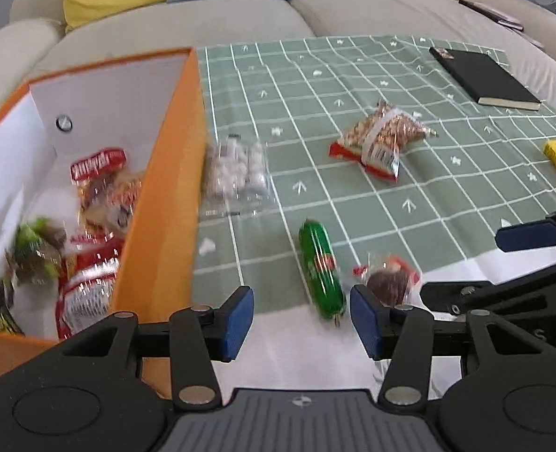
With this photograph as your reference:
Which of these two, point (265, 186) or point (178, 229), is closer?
point (178, 229)

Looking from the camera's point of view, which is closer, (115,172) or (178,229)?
(178,229)

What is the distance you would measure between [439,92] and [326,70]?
7.07 inches

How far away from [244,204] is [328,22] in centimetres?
57.0

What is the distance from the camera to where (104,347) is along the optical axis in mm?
87

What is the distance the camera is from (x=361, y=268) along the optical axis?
27.0 centimetres

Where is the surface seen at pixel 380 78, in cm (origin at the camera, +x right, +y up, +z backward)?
(15.6, 22.8, -49.2)

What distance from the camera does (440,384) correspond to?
8.05 inches

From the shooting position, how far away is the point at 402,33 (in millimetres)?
639

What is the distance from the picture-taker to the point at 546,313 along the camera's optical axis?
0.09 meters

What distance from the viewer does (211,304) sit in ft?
0.84

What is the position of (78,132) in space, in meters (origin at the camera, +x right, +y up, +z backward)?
(-0.241, 0.108, -0.361)

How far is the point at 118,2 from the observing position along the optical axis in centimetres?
81.1

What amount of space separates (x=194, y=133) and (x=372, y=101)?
0.26m

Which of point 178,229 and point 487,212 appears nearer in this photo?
point 178,229

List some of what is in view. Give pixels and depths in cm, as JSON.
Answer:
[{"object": "green sausage", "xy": [321, 268], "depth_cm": 24.8}]

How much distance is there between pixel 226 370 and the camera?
8.75 inches

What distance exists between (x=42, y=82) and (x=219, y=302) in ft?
1.02
